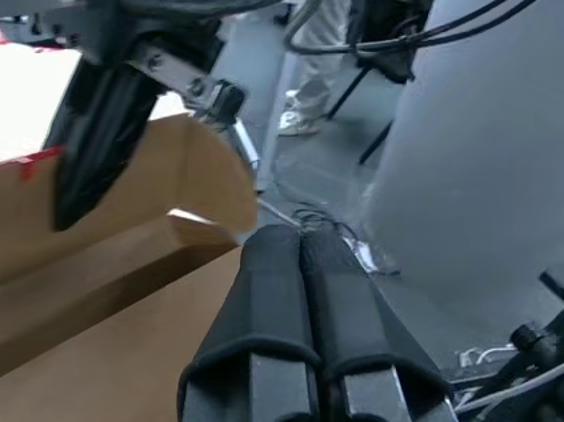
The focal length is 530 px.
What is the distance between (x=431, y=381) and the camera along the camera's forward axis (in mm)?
63

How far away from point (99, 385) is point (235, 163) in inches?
5.33

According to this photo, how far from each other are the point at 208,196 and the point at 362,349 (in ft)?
0.813

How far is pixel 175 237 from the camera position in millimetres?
309

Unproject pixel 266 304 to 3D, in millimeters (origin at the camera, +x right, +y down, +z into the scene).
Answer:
(-2, 12, 69)

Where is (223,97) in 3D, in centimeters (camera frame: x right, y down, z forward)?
(-2.3, -4.4, 20.4)

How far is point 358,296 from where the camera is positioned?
0.239 feet

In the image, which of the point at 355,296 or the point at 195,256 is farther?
the point at 195,256

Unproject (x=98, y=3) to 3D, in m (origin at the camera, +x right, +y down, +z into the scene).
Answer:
(-0.057, -0.065, 0.161)

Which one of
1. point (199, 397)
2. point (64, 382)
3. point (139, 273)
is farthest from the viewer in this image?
point (139, 273)

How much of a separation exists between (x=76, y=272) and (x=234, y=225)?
91mm

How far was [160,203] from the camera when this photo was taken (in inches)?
11.84

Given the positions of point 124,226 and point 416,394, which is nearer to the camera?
point 416,394

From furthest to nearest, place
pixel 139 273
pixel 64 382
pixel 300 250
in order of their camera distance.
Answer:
pixel 139 273, pixel 64 382, pixel 300 250

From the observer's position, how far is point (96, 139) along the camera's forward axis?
0.211 meters

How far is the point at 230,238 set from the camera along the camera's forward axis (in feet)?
1.012

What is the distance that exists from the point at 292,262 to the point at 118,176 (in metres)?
0.170

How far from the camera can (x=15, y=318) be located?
0.229 m

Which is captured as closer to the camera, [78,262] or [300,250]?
[300,250]

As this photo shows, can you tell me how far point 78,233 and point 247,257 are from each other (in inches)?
7.67

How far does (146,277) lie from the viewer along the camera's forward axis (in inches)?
11.15

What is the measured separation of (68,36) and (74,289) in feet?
0.412

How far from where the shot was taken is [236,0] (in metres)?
0.168
